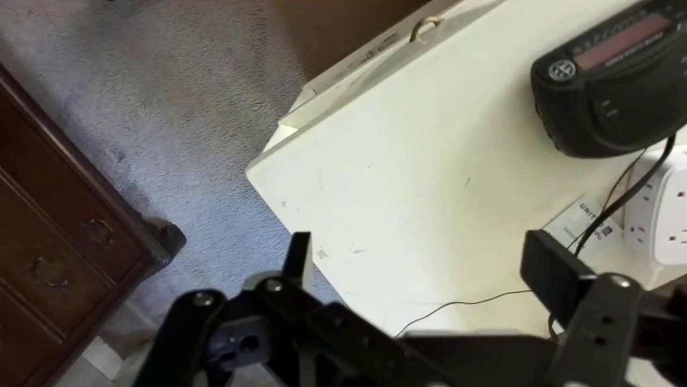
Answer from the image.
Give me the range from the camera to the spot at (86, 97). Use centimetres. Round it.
102
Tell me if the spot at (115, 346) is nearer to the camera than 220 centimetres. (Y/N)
Y
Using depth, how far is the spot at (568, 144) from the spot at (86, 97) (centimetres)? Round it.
112
